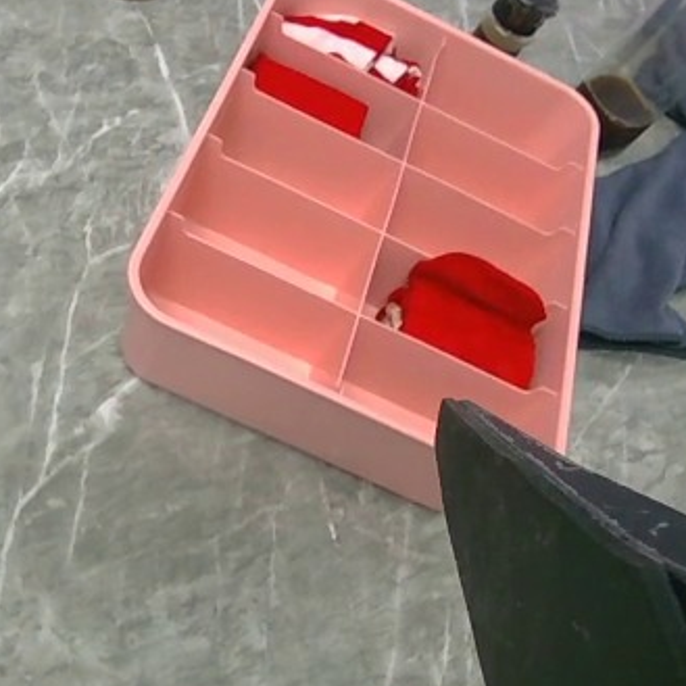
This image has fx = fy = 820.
Would moving the gripper 10 cm in its pointing direction leave it still before the pink tray at 286,228?
Yes
How much left-right adjustment before the fingers are lined up with the pink tray at 286,228 in cm?
right: 3.0
